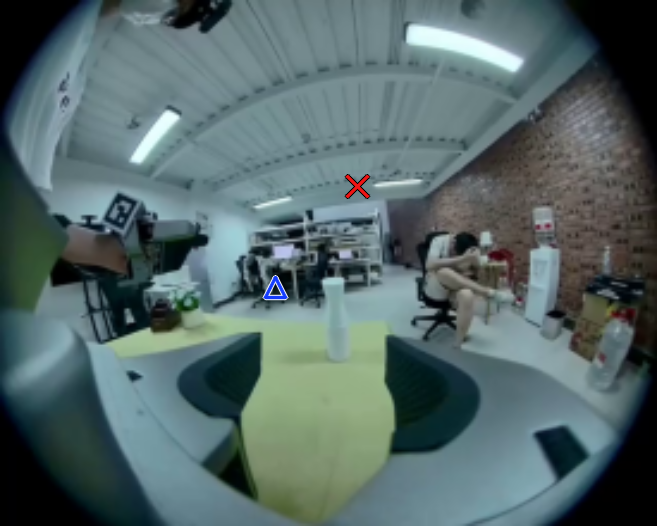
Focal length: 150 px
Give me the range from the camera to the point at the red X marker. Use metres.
approximately 3.73 meters
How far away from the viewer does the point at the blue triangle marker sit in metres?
approximately 3.16 meters
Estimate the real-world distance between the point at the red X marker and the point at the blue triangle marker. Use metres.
approximately 3.16 meters
